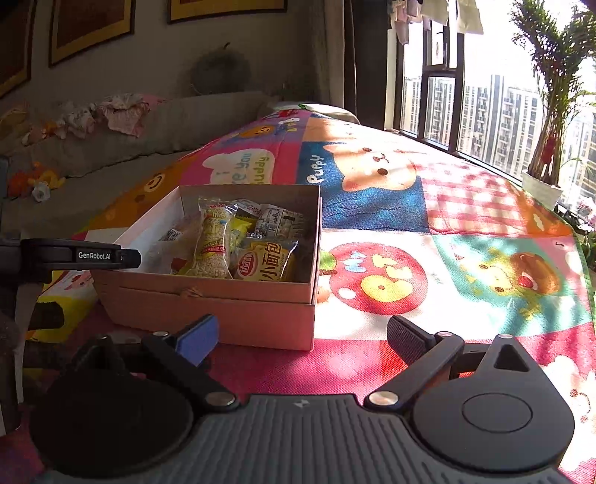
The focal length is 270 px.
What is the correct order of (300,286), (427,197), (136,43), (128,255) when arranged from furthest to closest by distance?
(136,43) > (427,197) > (128,255) > (300,286)

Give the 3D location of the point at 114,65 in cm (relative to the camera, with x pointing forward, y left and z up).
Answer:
(107.5, 110.2, 109.3)

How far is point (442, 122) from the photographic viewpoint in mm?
2687

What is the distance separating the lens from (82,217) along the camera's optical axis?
0.736 meters

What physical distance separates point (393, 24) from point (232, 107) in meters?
2.577

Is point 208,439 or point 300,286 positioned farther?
point 300,286

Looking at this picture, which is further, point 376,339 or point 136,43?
point 136,43

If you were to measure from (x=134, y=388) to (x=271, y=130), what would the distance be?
1.888 feet

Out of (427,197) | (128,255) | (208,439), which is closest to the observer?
(208,439)

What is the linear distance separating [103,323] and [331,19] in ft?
4.217

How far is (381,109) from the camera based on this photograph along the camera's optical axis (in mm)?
1277

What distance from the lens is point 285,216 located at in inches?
12.24

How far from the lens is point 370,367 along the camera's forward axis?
0.197m

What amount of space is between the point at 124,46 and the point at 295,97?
1.118 metres

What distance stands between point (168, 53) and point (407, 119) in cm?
327.4

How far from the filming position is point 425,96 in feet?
9.319

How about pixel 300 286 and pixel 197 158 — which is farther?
pixel 197 158

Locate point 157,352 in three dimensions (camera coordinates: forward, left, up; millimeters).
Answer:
(75, 45, -32)

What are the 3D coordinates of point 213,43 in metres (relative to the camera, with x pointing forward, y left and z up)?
(1.162, 0.490, 1.154)

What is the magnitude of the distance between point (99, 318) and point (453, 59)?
11.078ft

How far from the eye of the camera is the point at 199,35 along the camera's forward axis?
1125 mm

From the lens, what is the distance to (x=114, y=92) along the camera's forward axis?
3.790ft

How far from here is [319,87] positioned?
1104mm
